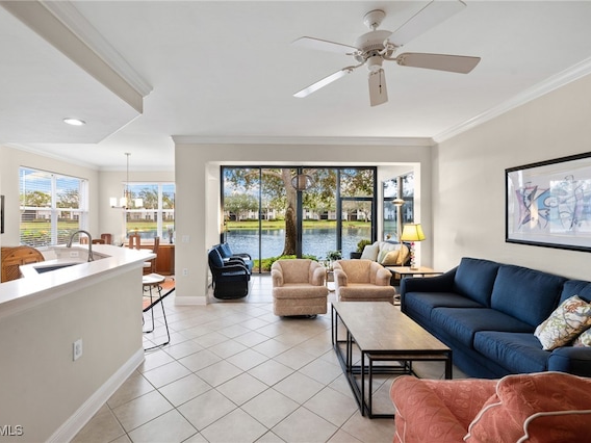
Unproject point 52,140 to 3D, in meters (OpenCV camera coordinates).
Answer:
(-3.15, -1.05, 3.57)

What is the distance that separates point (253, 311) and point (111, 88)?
3348 millimetres

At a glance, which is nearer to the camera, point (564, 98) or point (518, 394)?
point (518, 394)

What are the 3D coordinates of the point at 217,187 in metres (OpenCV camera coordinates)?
(-1.71, -0.74, 6.18)

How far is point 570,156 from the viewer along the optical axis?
2.71m

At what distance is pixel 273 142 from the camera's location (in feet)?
16.0

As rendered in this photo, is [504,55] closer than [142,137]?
Yes

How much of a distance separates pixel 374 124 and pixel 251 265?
138 inches

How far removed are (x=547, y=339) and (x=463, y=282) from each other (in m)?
1.50

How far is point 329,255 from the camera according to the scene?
6549mm

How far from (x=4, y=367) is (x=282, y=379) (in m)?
1.89

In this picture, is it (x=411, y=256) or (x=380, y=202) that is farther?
(x=380, y=202)

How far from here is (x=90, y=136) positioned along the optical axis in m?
3.45

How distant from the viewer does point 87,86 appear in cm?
214

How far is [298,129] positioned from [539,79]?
2.78 m

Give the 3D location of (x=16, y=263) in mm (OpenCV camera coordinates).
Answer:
(-4545, 684, 4453)

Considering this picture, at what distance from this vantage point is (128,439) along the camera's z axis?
180 centimetres

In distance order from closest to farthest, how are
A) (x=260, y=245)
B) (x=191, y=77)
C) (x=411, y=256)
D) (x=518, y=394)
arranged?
1. (x=518, y=394)
2. (x=191, y=77)
3. (x=411, y=256)
4. (x=260, y=245)

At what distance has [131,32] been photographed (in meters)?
1.97

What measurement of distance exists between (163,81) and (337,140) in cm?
293

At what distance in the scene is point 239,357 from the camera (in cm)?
291

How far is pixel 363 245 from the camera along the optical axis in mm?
6780

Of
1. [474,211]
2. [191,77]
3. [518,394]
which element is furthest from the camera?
[474,211]
